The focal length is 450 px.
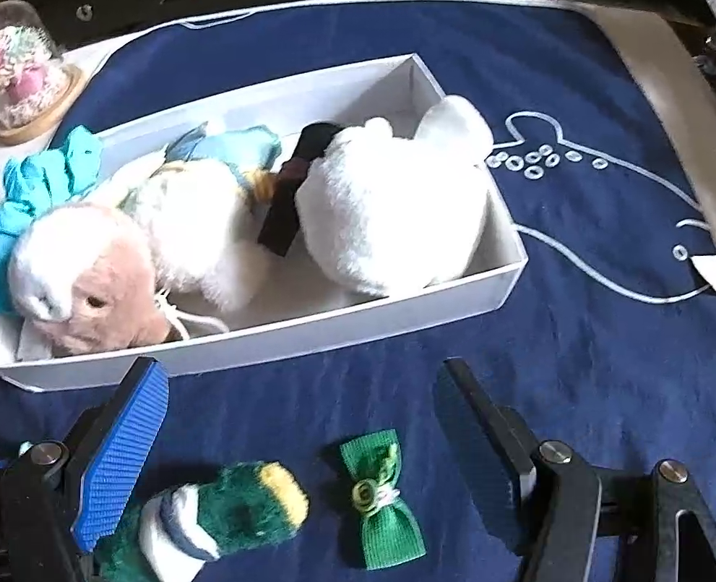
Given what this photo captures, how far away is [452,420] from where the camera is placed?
0.104m

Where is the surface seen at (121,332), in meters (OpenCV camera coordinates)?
(-0.110, 0.021, 0.187)

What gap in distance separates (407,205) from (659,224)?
0.199 meters

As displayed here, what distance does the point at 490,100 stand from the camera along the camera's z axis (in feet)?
1.019

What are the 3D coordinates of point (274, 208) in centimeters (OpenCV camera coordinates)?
(-4.4, -4.4, 22.9)

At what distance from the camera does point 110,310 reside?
0.580 ft

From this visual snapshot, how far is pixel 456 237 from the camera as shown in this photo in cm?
20.0

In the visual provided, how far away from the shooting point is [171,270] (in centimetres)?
21.2

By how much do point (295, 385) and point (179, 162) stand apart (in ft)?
0.460

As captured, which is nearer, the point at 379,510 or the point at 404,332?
the point at 379,510

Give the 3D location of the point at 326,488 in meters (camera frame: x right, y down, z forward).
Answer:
(-0.013, 0.096, 0.201)

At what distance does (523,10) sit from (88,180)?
1.424ft

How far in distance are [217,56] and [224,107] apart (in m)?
0.149

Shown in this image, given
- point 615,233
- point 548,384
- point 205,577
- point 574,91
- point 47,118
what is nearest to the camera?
point 205,577

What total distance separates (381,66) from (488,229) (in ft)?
0.450

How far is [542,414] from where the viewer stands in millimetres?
209

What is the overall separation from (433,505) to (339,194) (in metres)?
0.151

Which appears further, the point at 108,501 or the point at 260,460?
the point at 260,460

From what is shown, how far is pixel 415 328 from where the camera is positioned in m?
0.233

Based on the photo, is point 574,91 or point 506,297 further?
point 574,91

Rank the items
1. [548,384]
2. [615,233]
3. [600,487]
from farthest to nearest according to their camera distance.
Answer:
[615,233]
[548,384]
[600,487]

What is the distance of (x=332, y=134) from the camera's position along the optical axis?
0.782ft

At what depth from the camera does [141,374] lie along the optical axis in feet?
0.323
